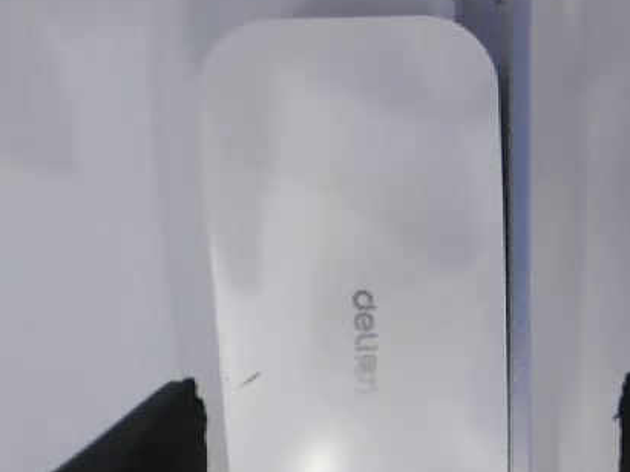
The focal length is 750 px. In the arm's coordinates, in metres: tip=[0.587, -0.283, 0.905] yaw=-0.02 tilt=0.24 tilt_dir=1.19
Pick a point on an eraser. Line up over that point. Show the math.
Eraser: at (354, 311)
Where the gripper would land: (392, 353)
Gap right in the picture ≈ -0.008 m
Gap up in the picture ≈ 0.009 m
Picture right, in the arm's axes = (cos(yaw), sin(yaw)) = (cos(-0.02), sin(-0.02)) = (1.000, -0.020)
Picture up, in the arm's axes = (-sin(yaw), cos(yaw)) = (0.020, 1.000)
Move = gap right * picture right + gap up * picture up = -0.008 * (1.000, -0.020) + 0.009 * (0.020, 1.000) = (-0.008, 0.009) m
Goal = tip + move = (0.587, -0.283) + (-0.008, 0.009) = (0.579, -0.274) m
Length of the move = sqrt((-0.008)^2 + 0.009^2) = 0.012 m
Lined up already (within 0.02 m)? 0.012 < 0.02, so yes
